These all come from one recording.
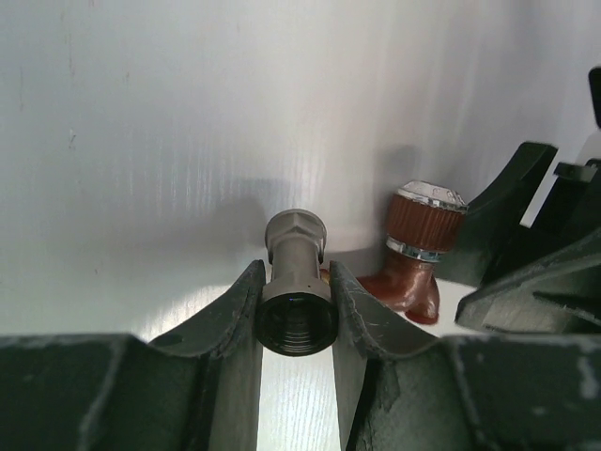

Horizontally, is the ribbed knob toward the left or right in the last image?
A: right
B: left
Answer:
A: right
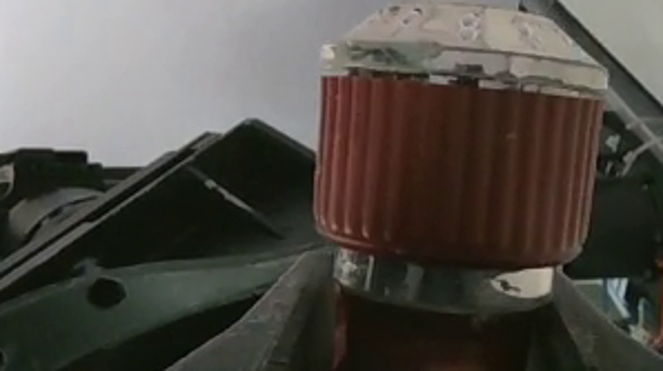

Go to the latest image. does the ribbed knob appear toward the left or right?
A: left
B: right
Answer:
B: right
